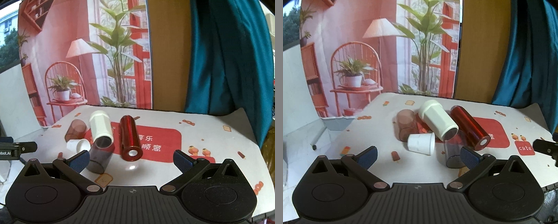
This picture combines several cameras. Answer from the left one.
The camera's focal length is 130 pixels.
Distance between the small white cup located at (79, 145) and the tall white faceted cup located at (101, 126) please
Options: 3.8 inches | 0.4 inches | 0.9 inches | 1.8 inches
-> 3.8 inches
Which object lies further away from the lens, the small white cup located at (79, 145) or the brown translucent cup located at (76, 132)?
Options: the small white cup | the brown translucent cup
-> the brown translucent cup
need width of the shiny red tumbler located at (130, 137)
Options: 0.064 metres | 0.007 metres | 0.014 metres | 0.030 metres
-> 0.064 metres
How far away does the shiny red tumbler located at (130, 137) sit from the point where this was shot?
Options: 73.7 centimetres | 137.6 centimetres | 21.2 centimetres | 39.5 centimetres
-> 39.5 centimetres
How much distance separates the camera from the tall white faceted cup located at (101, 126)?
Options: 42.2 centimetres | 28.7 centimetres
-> 42.2 centimetres
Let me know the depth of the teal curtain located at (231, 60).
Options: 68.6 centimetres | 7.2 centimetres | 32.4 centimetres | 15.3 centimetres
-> 32.4 centimetres
